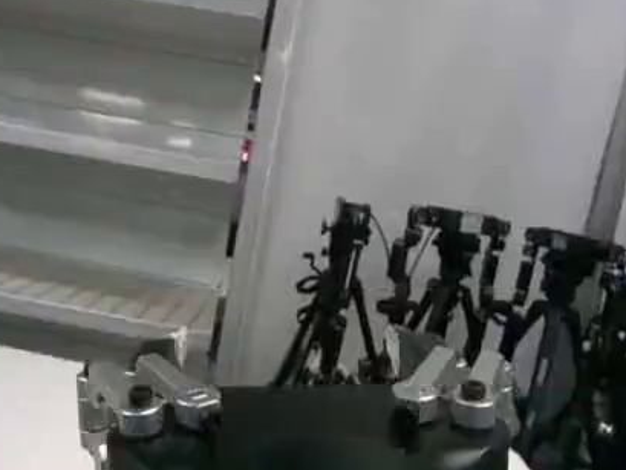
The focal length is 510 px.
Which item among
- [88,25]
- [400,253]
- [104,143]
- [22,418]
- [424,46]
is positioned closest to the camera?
[22,418]

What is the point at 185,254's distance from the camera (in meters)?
1.437

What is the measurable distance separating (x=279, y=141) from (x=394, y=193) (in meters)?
0.392

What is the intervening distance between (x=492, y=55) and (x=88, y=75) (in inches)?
47.15

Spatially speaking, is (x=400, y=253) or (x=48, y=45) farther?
(x=48, y=45)

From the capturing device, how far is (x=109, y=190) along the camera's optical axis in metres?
1.415

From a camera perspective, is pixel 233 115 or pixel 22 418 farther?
pixel 233 115

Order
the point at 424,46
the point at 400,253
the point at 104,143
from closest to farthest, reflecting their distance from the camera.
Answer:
the point at 104,143
the point at 400,253
the point at 424,46

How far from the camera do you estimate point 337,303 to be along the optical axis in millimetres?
1096

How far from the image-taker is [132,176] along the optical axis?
55.59 inches

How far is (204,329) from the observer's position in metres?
1.102

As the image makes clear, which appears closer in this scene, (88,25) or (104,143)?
(104,143)

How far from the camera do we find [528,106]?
5.248 feet

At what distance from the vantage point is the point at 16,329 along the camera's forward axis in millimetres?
1429

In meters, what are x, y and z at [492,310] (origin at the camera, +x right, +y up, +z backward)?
(0.457, -0.192, -1.333)

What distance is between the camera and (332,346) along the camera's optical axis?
1.099 m

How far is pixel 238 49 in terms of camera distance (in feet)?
4.515

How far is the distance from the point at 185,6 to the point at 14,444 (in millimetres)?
879

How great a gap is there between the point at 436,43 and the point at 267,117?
576 mm

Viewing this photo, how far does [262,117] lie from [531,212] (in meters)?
0.907

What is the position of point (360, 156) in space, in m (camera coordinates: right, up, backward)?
(0.143, 0.240, -1.576)

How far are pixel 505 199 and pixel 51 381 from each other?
1420mm

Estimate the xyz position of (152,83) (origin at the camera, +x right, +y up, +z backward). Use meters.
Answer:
(-0.458, 0.429, -1.408)
